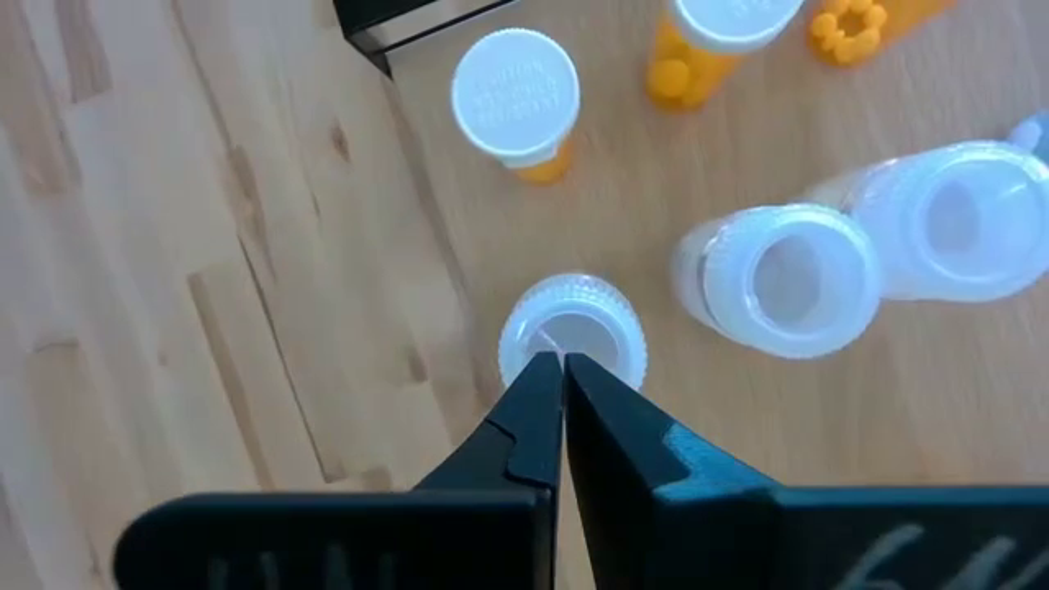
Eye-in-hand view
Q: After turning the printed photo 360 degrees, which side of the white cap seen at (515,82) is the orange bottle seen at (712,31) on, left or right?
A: right
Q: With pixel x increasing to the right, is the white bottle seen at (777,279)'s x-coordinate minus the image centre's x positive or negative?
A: positive
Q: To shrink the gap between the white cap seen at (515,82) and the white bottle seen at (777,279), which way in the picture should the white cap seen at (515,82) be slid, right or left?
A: right
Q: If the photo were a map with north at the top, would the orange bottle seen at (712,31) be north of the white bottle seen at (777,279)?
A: yes
